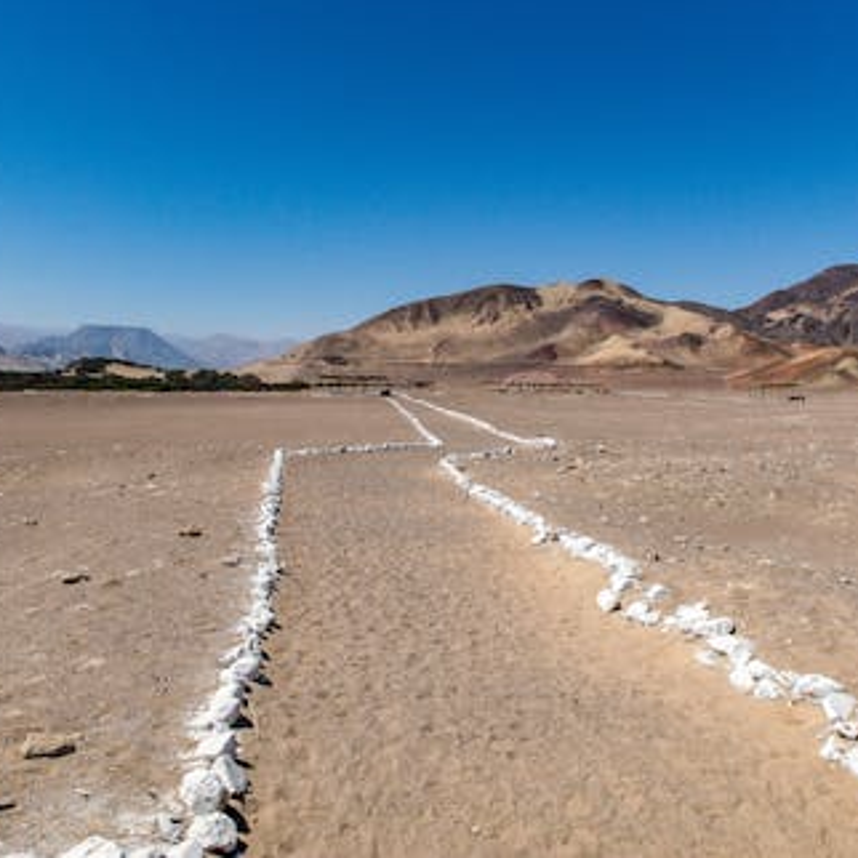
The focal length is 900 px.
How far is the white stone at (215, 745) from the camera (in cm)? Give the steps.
Edge pixels: (194, 750), (236, 743)
Real span: about 28.5 cm
Apparent span = sqrt((236 - 194)^2 + (750 - 743)^2) = 43 px
Distance = focal length * real span / apparent span = 900 * 28.5 / 43 = 596.5 cm
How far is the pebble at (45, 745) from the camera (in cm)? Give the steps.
Edge pixels: (20, 747), (78, 746)
Real span: about 38.7 cm
Apparent span = sqrt((78 - 20)^2 + (747 - 746)^2) = 58 px
Distance = focal length * real span / apparent span = 900 * 38.7 / 58 = 600.5 cm
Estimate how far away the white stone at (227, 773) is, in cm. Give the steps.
Edge pixels: (218, 756), (245, 793)
Real span: about 28.4 cm
Apparent span = sqrt((245 - 218)^2 + (793 - 756)^2) = 46 px
Distance = focal length * real span / apparent span = 900 * 28.4 / 46 = 555.7 cm
